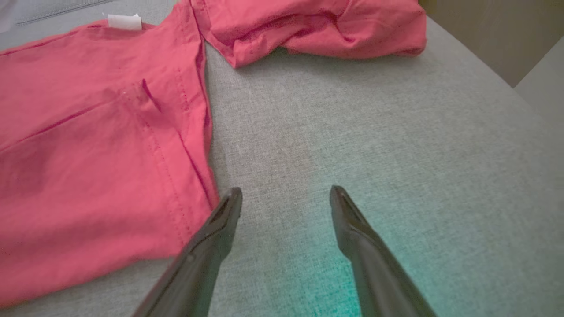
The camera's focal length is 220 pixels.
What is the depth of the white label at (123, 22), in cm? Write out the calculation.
Physical size ≈ 2.8 cm
Opposite edges: (108, 22), (142, 22)
Size in the image = 142 - 108 = 34 px
Distance = focal length · physical size / size in the image = 220 · 2.8 / 34 = 18.1 cm
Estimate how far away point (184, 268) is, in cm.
6.6
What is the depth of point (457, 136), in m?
0.139
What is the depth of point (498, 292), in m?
0.100
